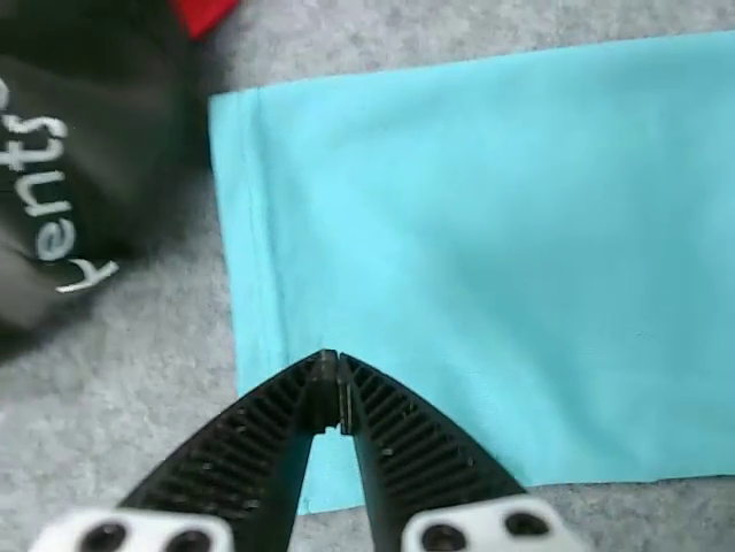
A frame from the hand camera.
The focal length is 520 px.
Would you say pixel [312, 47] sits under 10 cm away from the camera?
Nope.
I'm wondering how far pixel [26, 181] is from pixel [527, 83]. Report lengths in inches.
Approximately 6.5 in.
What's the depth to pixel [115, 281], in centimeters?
Approximately 19.7 cm.
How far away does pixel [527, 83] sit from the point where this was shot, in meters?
Approximately 0.191 m.
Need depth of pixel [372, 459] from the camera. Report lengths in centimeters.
Approximately 9.4 cm.
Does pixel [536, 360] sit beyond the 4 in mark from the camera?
Yep.
